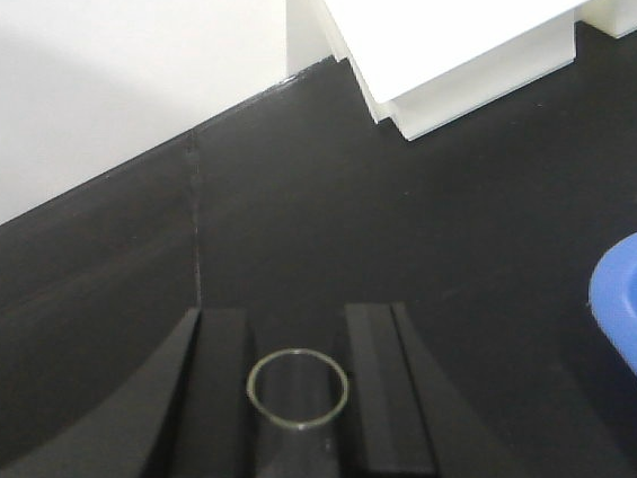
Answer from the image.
<question>how far away is the spot at pixel x=15, y=292 from the camera in this shot
(1) 49.9 centimetres (2) 86.0 centimetres</question>
<answer>(1)</answer>
<question>What is the distance between the camera and the spot at pixel x=96, y=83?
(1) 30.3 centimetres (2) 96.3 centimetres (3) 54.0 centimetres</question>
<answer>(3)</answer>
<question>Compare the depth of the spot at pixel x=533, y=295 and the spot at pixel x=350, y=103; which is closer to the camera?
(1) the spot at pixel x=350, y=103 (2) the spot at pixel x=533, y=295</question>
<answer>(2)</answer>
